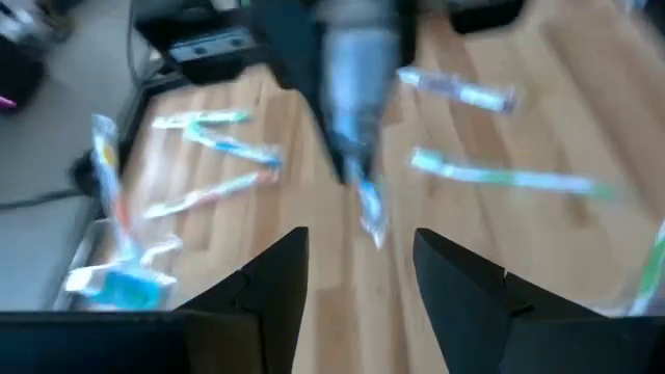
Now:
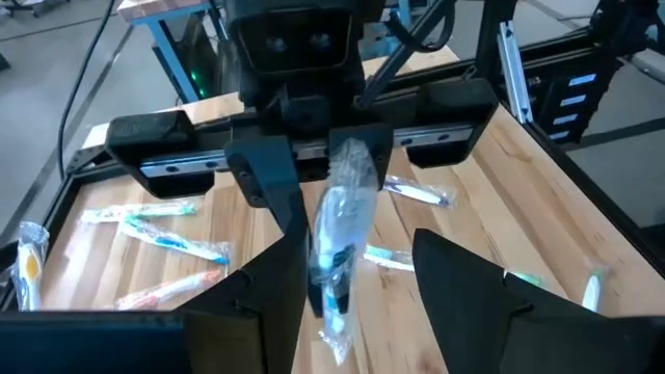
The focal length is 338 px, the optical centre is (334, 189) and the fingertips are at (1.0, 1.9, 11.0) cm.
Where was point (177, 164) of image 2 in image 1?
[203, 44]
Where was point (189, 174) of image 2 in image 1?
[218, 57]
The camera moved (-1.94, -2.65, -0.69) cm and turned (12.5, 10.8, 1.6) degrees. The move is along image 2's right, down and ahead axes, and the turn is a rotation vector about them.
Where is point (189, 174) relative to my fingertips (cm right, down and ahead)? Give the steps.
Same point in image 1: (218, 57)
Lens distortion: small
Corrected for the turn = (218, 57) rotated by (-12.5, -10.8, -1.6) degrees = (148, 133)
Parallax in x = 148 - 189 = -41 px
Pixels from centre = 148 - 334 = -186 px
Depth = (focal length × move right - pixels from centre × move ahead) / parallax = (338 × (-1.94) - (-186) × (-0.69)) / (-41) = (-655.72 - 128.34) / (-41) = -784.06 / (-41) = 19.1 cm
Right of the camera = (x - centre x) × depth / focal length = (189 - 334) × 19.1 / 338 = -8.2 cm
Down from the camera = (y - centre y) × depth / focal length = (174 - 189) × 19.1 / 338 = -0.8 cm
Offset = (right, down, depth) - fingertips = (-8.2, -0.8, 19.1) - (1.0, 1.9, 11.0) = (-9.2, -2.7, 8.1) cm
Between the fingers? no
